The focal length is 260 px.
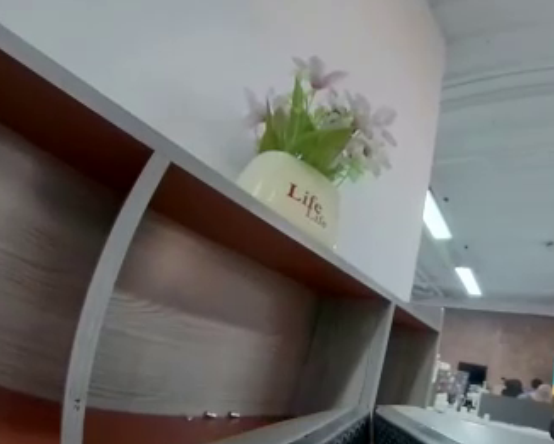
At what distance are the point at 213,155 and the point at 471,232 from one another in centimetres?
331.8

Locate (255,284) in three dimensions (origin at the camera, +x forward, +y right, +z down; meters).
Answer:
(0.344, -0.030, 0.082)

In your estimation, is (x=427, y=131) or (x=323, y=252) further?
(x=427, y=131)

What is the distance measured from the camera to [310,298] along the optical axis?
1.312ft

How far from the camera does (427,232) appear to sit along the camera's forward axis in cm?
296.7

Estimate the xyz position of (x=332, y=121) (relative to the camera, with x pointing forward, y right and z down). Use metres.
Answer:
(0.252, 0.050, -0.100)

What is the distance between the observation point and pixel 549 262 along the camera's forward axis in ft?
7.25

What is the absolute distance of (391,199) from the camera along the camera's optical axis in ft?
1.97

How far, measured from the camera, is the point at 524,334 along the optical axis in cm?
275.2

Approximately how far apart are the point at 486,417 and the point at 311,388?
2.37 meters

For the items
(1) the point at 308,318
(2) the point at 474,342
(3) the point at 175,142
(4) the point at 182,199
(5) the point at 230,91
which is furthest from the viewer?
(2) the point at 474,342

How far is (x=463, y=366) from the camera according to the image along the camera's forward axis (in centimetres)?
325.7

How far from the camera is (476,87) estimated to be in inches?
52.35

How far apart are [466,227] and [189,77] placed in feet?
10.71

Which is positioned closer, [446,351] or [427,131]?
[427,131]

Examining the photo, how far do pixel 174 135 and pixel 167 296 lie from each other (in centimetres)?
17.3

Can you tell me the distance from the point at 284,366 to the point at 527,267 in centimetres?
421.4

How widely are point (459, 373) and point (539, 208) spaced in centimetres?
196.4

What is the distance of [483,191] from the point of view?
6.564ft

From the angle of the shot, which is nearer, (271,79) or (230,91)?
(230,91)

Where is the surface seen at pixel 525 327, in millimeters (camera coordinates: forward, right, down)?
(2792, 4216, 1677)

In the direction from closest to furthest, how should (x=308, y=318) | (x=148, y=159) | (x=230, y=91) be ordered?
(x=148, y=159)
(x=230, y=91)
(x=308, y=318)

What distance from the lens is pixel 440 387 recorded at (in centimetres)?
180.7
